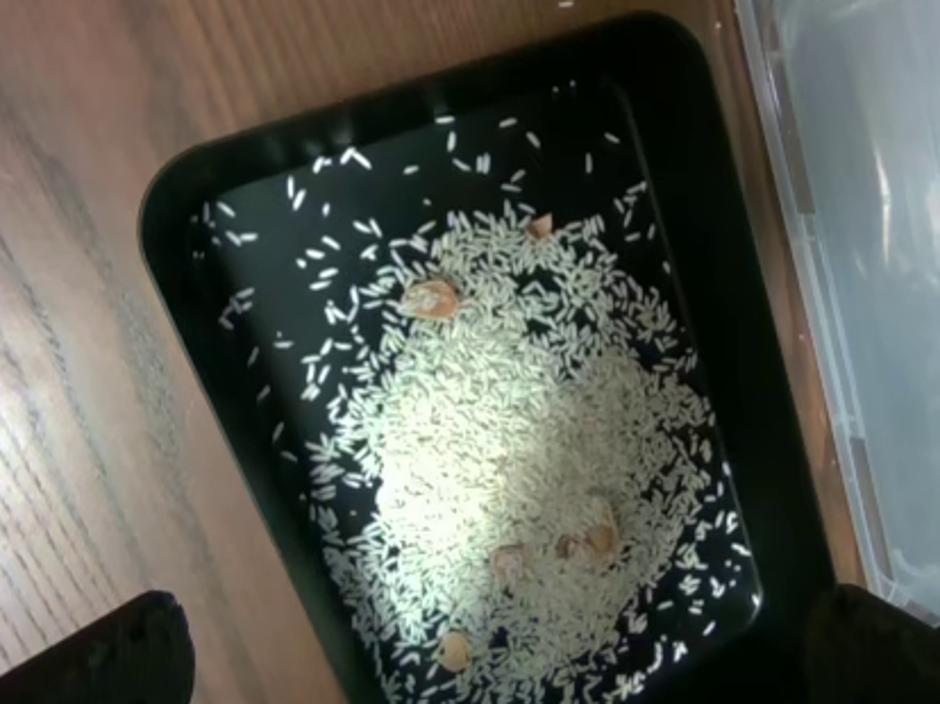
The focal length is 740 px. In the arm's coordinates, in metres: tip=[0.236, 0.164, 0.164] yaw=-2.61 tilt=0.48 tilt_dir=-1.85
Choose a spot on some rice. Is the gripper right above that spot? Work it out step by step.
Rice: at (512, 457)
Spot straight below the gripper: (318, 401)
Offset right in the picture ~ 0.072 m
Offset up in the picture ~ -0.025 m
Picture right, in the arm's axes = (cos(yaw), sin(yaw)) = (cos(-2.61), sin(-2.61)) = (-0.862, -0.507)
Picture up, in the arm's axes = (-sin(yaw), cos(yaw)) = (0.507, -0.862)
Move = offset right * picture right + offset up * picture up = 0.072 * (-0.862, -0.507) + (-0.025) * (0.507, -0.862) = (-0.075, -0.015) m
Goal = tip + move = (0.236, 0.164) + (-0.075, -0.015) = (0.161, 0.149) m
Distance to move = sqrt((-0.075)**2 + (-0.015)**2) = 0.076 m
Lined up (within 0.02 m)? 0.076 >= 0.02, so no
